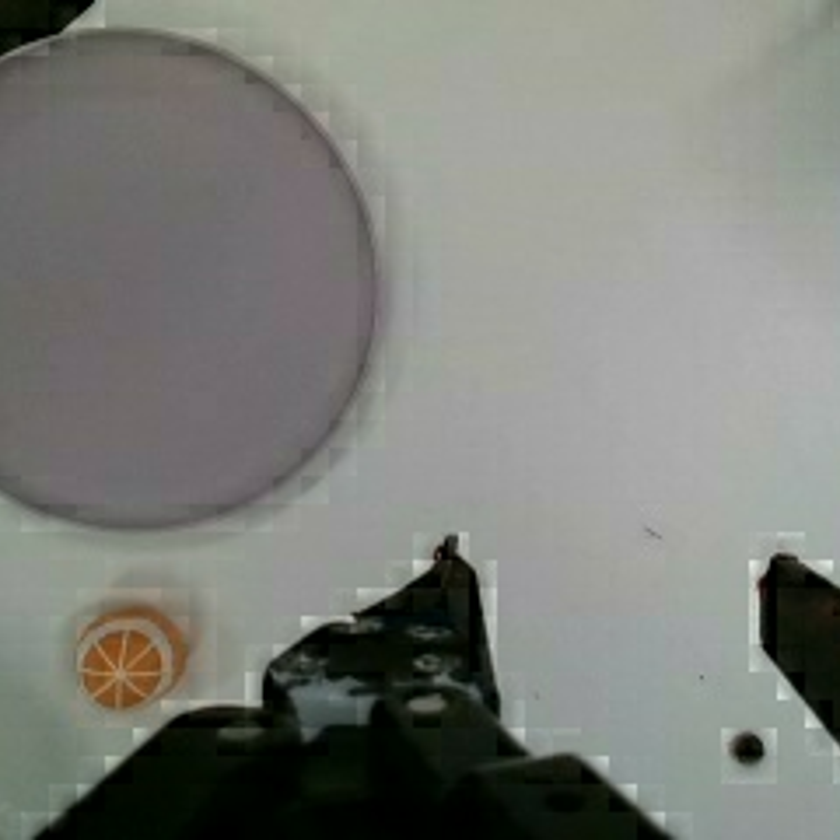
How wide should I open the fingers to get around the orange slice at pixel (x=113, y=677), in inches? 2.0 inches wide.
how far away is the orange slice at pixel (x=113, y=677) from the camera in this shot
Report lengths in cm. That's 51.4 centimetres.
